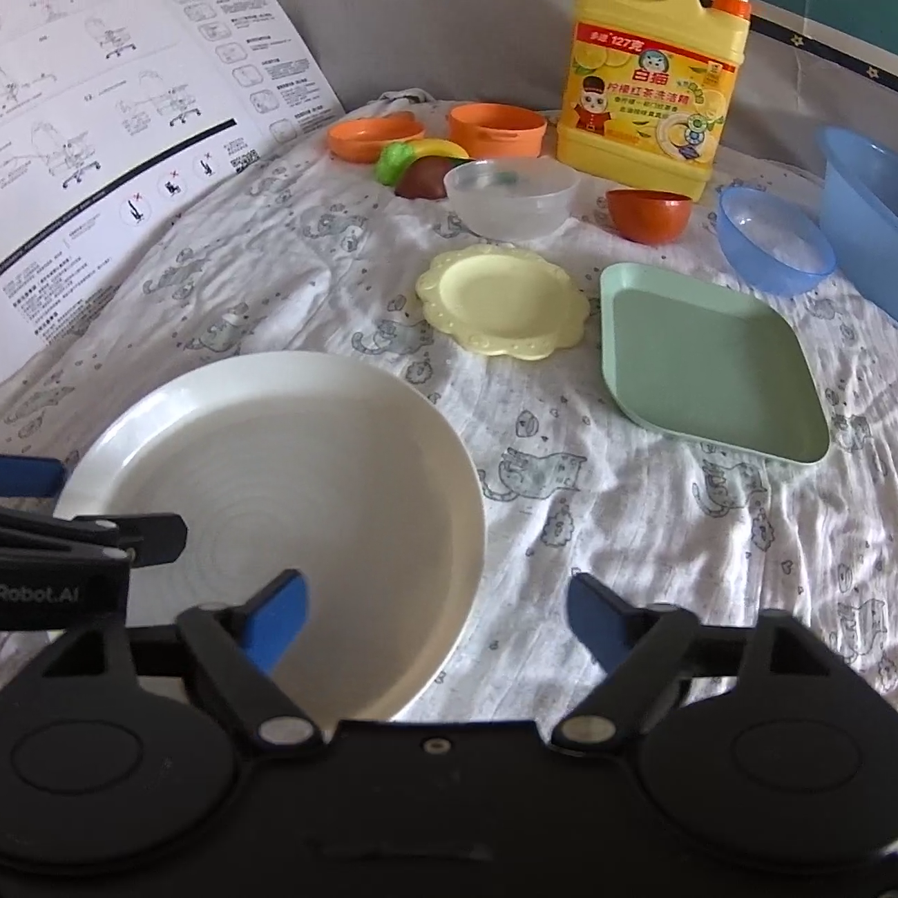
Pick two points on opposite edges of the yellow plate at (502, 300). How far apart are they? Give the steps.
True size ≈ 9.9 cm
Edge pixels: (416, 290), (588, 313)
Size in the image = √((588 - 416)² + (313 - 290)²) = 174 px
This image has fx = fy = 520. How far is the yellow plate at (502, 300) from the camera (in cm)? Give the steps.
Depth = focal length × true size / size in the image = 520 × 9.9 / 174 = 29.6 cm
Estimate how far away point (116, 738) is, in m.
0.047
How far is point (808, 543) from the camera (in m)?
0.200
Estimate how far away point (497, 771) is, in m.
0.050
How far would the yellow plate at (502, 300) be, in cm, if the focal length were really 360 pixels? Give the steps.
Depth = focal length × true size / size in the image = 360 × 9.9 / 174 = 20.5 cm
